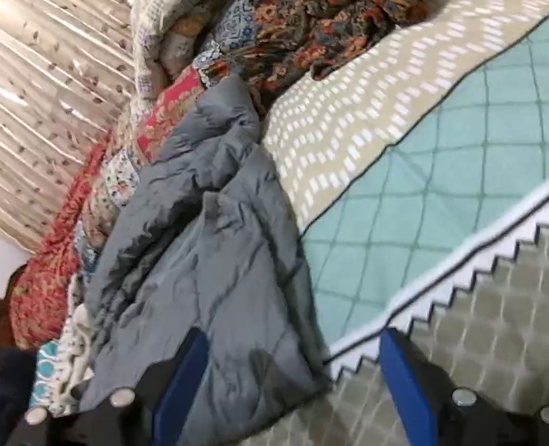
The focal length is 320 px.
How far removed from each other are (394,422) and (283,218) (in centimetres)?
14.3

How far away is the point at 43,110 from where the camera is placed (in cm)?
118.3

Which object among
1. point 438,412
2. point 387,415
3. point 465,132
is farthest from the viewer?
point 465,132

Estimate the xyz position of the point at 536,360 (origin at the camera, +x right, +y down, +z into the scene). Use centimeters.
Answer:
(7.7, 3.8, 6.3)

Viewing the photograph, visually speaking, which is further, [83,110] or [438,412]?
[83,110]

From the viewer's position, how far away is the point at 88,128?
4.290 feet

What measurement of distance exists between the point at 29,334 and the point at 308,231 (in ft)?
4.936

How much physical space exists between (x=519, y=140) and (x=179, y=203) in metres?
0.278

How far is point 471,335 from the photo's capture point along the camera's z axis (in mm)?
86

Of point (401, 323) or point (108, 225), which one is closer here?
point (401, 323)

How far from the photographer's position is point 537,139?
0.091m

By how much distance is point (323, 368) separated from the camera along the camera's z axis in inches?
5.13

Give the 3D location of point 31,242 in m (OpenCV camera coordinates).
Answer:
(-1.545, 0.070, 1.589)

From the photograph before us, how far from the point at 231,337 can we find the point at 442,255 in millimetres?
116

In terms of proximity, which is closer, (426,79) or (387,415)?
(387,415)

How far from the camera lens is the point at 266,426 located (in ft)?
0.452

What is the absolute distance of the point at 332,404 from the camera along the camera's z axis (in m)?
0.117

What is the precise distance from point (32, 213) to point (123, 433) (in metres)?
1.996

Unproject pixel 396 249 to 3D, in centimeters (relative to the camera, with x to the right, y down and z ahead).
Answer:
(5.2, 1.1, 13.0)

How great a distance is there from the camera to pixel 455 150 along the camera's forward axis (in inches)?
4.94

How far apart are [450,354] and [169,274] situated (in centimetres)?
25.5

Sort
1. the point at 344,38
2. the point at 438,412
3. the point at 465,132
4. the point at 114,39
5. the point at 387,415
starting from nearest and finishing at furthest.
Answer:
the point at 438,412
the point at 387,415
the point at 465,132
the point at 344,38
the point at 114,39

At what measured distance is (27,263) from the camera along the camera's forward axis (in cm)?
131.7
